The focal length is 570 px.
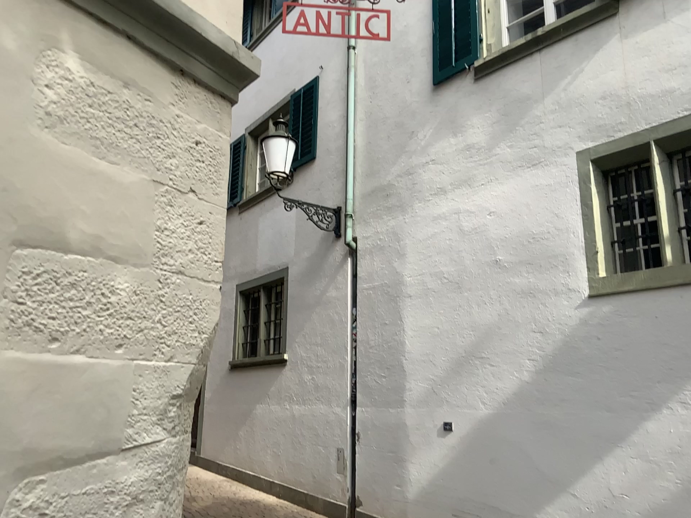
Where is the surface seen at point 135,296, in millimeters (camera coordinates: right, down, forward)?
(-633, 116, 1773)

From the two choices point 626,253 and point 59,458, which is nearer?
point 59,458

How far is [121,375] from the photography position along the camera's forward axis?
5.57 ft

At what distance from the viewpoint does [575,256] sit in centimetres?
482

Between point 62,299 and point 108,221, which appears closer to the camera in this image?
point 62,299

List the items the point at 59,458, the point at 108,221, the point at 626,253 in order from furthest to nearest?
the point at 626,253
the point at 108,221
the point at 59,458

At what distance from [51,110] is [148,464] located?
42.4 inches

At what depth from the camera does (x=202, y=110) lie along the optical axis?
2.12 m

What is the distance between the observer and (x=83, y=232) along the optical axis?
1.65m

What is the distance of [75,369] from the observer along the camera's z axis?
62.3 inches

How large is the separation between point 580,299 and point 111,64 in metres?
4.13

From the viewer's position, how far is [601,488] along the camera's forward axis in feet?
14.5

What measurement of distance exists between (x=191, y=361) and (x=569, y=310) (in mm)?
3771

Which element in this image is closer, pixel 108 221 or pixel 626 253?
pixel 108 221

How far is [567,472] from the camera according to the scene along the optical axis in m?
4.66

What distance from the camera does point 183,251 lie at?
196 centimetres

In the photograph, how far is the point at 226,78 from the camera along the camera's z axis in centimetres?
222

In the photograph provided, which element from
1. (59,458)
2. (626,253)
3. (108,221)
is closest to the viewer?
(59,458)

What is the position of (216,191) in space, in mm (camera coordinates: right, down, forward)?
(-460, -251, 2129)

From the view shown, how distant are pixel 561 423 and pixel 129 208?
415 cm

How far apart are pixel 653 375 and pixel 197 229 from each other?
12.1ft

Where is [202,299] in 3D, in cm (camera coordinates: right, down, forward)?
(-48, 14, 200)

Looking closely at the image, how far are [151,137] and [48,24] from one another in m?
0.43
